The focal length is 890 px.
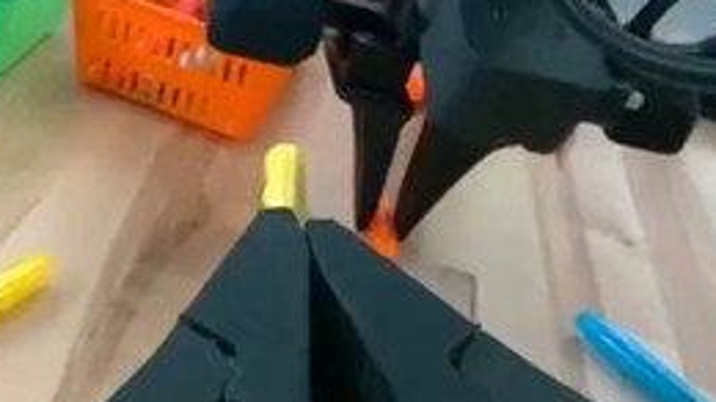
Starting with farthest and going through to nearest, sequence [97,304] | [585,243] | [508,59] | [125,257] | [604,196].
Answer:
[604,196] → [585,243] → [125,257] → [97,304] → [508,59]

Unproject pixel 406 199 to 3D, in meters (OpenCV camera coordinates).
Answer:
(0.018, -0.001, 0.375)

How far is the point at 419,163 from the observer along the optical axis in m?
0.370

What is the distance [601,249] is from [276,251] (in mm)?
373

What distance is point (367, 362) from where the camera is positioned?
0.076 meters

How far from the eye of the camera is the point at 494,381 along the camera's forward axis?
0.229 feet

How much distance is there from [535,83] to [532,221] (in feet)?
0.610

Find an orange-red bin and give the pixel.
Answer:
[188, 12]

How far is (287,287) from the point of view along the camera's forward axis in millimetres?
85

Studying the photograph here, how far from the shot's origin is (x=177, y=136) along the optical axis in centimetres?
40.3

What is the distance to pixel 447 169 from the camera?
14.33 inches

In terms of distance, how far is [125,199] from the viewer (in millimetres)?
352

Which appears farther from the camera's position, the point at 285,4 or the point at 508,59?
the point at 285,4

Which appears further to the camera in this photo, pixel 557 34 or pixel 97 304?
pixel 97 304

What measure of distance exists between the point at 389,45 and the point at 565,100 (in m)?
0.076

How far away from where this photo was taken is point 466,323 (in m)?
0.080

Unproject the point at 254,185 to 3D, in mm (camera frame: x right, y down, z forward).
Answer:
(-46, -7, 391)

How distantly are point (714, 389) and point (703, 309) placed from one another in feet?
0.182
